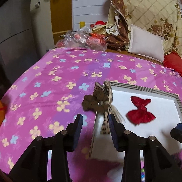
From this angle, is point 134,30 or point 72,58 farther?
point 134,30

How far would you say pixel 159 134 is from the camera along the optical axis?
16.8 cm

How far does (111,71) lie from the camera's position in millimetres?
387

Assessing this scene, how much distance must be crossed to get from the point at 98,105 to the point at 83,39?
0.75 m

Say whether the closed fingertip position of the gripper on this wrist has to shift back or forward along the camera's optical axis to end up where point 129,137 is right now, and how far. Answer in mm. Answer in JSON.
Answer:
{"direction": "back", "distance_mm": 63}

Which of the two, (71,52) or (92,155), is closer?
(92,155)

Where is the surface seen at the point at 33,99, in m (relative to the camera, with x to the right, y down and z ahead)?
(-0.227, 0.030, 0.281)

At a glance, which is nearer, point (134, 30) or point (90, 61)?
point (90, 61)

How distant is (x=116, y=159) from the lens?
0.14m

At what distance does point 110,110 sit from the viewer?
0.19 meters

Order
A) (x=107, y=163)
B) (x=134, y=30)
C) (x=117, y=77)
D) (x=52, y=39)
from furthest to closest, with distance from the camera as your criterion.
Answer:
(x=52, y=39) → (x=134, y=30) → (x=117, y=77) → (x=107, y=163)

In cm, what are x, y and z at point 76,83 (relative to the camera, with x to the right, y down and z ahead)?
(-5.6, -2.7, 33.1)

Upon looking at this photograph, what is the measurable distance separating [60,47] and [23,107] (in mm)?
663

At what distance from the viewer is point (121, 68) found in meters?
0.41

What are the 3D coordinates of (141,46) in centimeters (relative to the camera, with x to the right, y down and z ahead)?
(47.3, -42.7, 63.6)

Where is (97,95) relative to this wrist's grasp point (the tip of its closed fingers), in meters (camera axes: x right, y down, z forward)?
(0.008, -0.030, 0.073)

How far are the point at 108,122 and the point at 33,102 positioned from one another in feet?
0.88

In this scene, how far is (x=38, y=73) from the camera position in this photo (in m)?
0.41

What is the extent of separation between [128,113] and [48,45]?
1513 millimetres

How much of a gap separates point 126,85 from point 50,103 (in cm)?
26.2

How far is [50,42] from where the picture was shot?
1.13 m

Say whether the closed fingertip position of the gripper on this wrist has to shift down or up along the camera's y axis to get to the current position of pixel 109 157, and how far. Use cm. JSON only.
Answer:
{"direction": "down", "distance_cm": 11.3}

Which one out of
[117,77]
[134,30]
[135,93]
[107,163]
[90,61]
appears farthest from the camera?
[134,30]

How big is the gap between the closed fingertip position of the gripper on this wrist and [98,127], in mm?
92

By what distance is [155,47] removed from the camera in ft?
1.96

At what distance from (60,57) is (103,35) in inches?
20.32

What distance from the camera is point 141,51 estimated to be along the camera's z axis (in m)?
0.65
